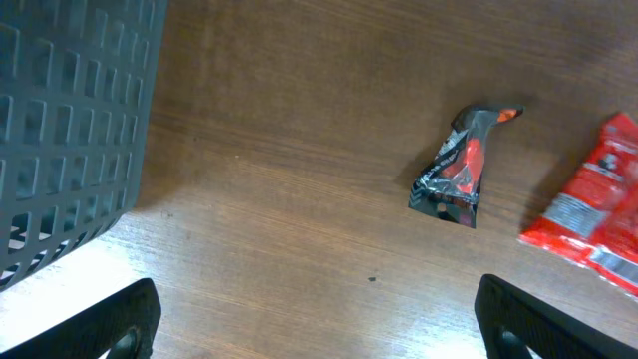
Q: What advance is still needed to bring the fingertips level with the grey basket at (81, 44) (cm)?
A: 17.3 centimeters
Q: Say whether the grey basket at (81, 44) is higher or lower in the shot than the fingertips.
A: higher
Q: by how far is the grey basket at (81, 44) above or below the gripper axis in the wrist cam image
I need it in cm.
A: 5.9 centimeters up
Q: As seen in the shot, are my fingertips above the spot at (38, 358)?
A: yes
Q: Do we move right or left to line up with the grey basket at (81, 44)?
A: left
